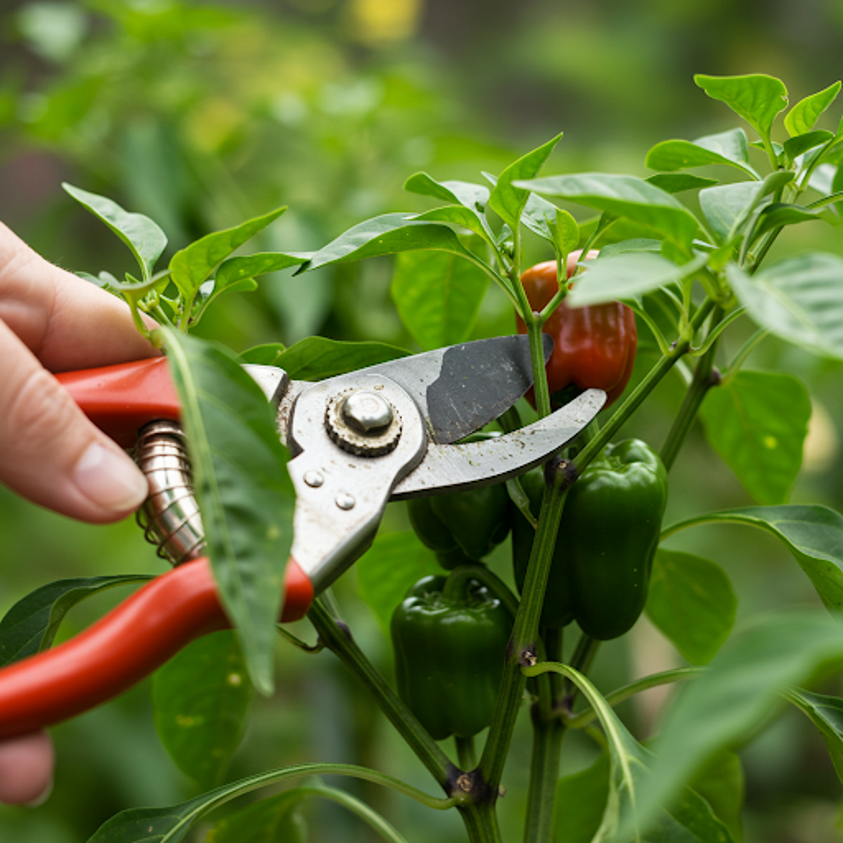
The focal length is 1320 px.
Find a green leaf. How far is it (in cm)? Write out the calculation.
Position in the image: (237, 491)
Edge pixels: (208, 343), (270, 689)
Size in the image = sqrt((270 - 208)**2 + (689 - 343)**2) = 352 px
Actual size ~ 6.8 cm
Distance from the camera = focal length * actual size / size in the image = 1320 * 6.8 / 352 = 25.5 cm
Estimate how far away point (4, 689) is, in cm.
27.4
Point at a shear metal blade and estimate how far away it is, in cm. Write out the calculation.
Position in the image: (498, 453)
Edge pixels: (391, 498), (605, 402)
Size in the image = sqrt((605 - 391)**2 + (498 - 402)**2) = 235 px
Actual size ~ 5.7 cm
Distance from the camera = focal length * actual size / size in the image = 1320 * 5.7 / 235 = 32.0 cm
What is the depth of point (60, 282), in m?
0.35
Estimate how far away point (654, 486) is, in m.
0.34
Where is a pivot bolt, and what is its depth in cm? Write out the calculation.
Position in the image: (363, 423)
Edge pixels: (328, 407), (399, 438)
Size in the image = sqrt((399 - 328)**2 + (438 - 407)**2) = 77 px
Actual size ~ 1.9 cm
Distance from the camera = focal length * actual size / size in the image = 1320 * 1.9 / 77 = 32.6 cm
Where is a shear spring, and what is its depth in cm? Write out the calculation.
Position in the image: (168, 494)
Edge pixels: (157, 422), (180, 563)
Size in the image = sqrt((180 - 157)**2 + (563 - 422)**2) = 143 px
Actual size ~ 3.3 cm
Distance from the camera = focal length * actual size / size in the image = 1320 * 3.3 / 143 = 30.5 cm
